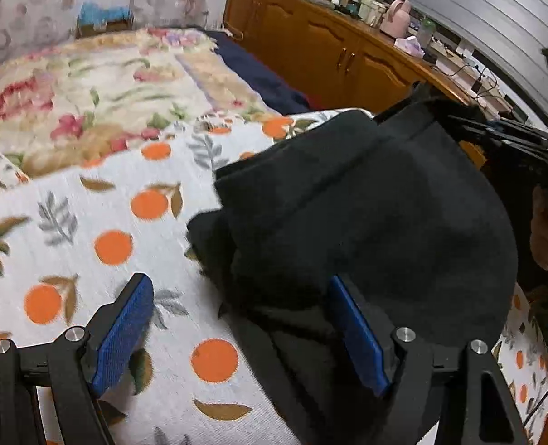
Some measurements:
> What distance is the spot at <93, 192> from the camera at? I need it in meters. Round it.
Estimated at 0.15 m.
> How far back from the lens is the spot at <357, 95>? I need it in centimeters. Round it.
It's about 114 cm away.
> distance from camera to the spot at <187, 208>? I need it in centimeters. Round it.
Close to 16 cm.
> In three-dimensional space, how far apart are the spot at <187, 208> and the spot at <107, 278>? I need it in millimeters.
Straight line: 63 mm.
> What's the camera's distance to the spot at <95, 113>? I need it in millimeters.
It's roughly 521 mm from the lens.
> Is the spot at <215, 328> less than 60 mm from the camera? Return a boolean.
false
